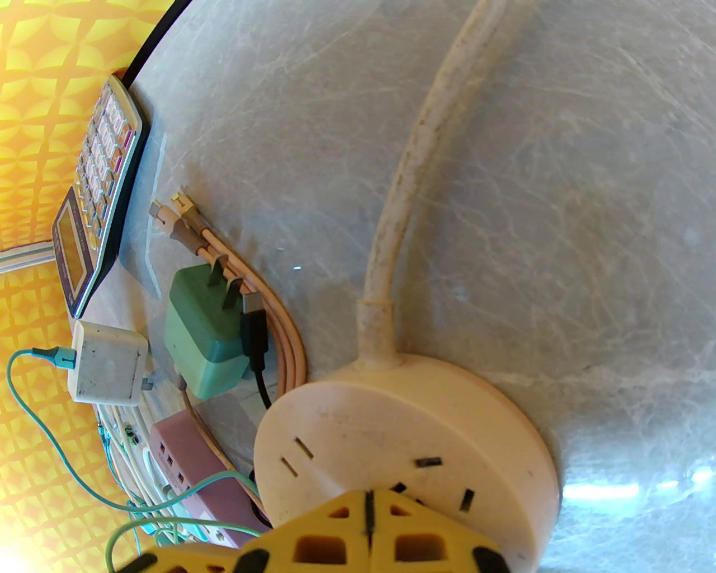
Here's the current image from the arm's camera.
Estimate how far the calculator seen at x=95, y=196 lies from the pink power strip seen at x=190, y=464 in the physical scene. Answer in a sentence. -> I get 19.8 centimeters.
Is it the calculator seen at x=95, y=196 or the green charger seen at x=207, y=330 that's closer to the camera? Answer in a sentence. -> The green charger is closer to the camera.
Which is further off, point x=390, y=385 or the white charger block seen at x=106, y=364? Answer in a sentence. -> My answer is the white charger block seen at x=106, y=364.
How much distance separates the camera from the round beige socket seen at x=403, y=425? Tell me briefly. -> About 8.3 centimeters.
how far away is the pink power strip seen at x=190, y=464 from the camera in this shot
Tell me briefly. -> 17.8 centimeters.
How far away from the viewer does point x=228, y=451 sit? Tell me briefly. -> Depth: 19.1 centimeters.
